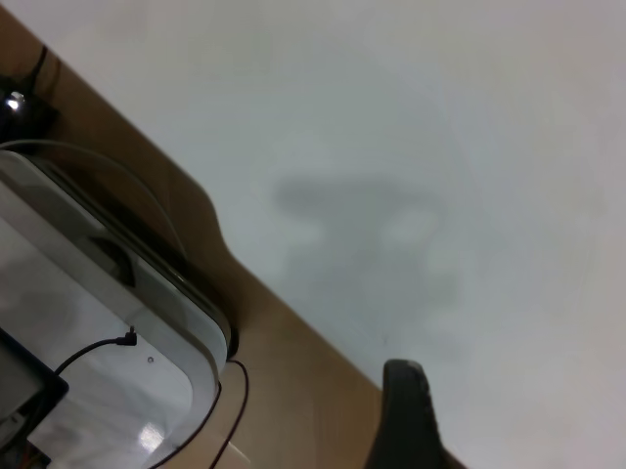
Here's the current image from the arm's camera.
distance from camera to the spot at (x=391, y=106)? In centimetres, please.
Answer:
48.1 cm.
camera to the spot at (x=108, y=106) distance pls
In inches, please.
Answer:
18.9 in.
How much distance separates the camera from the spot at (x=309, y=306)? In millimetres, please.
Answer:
503 mm.
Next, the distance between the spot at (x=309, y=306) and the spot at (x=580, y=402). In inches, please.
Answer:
9.8 in.
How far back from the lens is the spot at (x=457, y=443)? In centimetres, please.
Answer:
52.1 cm.
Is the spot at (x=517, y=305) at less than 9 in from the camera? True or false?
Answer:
False.
